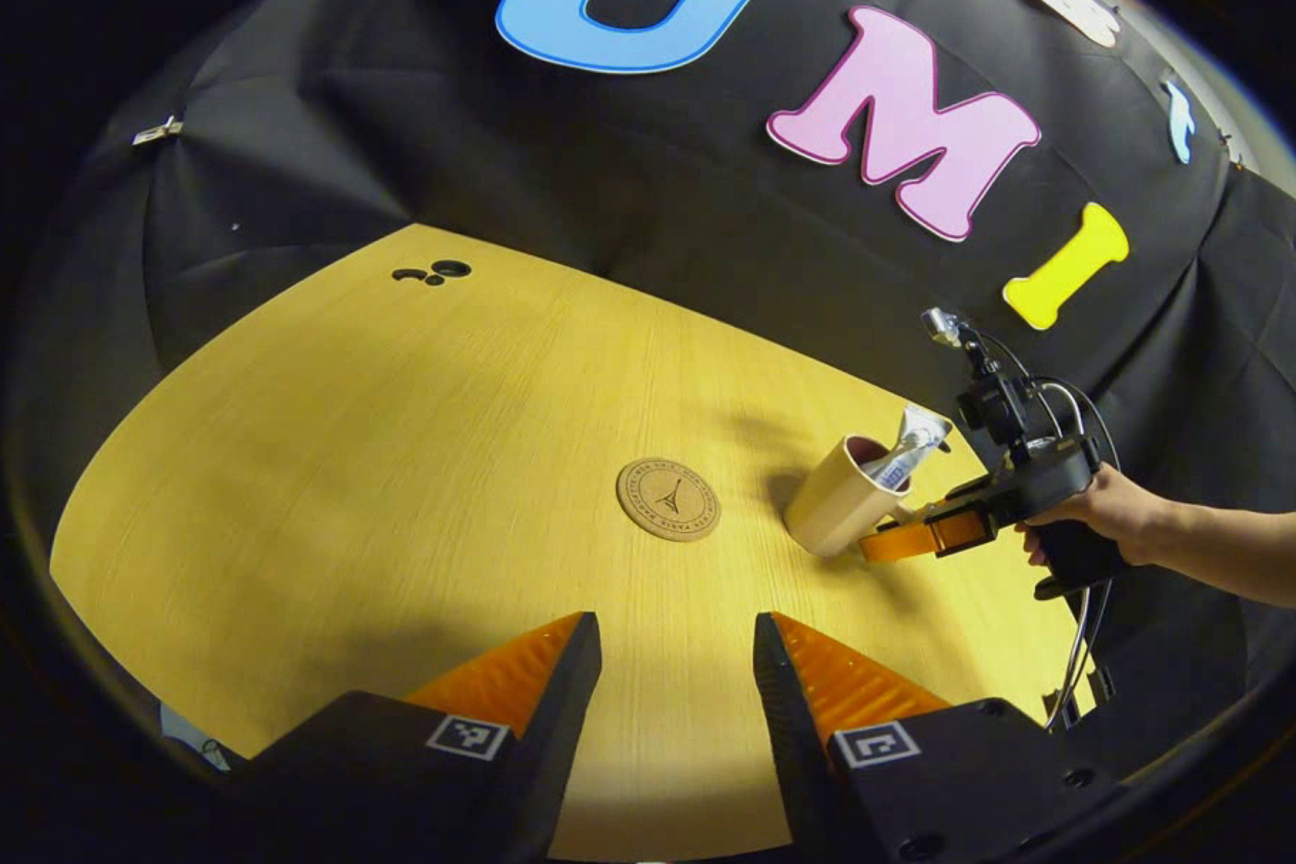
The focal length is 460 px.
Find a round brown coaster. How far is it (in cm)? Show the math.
Location: (666, 495)
Endpoints: (618, 475), (717, 524)
Size in the image = √((717 − 618)² + (524 − 475)²) = 110 px
Physical size ≈ 9.2 cm
Distance = focal length × physical size ÷ size in the image = 460 × 9.2 ÷ 110 = 38.5 cm
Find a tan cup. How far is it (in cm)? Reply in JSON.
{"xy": [843, 502], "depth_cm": 35.6}
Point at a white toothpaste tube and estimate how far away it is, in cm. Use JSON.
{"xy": [926, 427], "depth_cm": 31.6}
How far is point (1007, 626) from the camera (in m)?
0.400
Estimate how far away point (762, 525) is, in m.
0.388
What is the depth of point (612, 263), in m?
0.632
